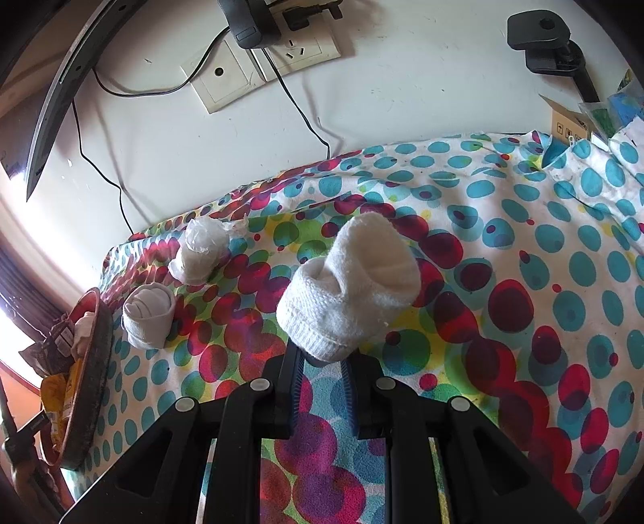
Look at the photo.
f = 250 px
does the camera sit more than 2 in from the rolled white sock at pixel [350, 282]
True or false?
True
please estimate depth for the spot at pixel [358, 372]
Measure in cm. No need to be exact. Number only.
8
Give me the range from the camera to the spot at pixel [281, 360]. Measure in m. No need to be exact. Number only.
0.10
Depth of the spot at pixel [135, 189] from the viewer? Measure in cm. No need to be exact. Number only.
33
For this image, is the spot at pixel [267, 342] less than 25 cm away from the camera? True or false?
True
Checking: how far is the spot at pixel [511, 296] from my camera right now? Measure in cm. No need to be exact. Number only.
10
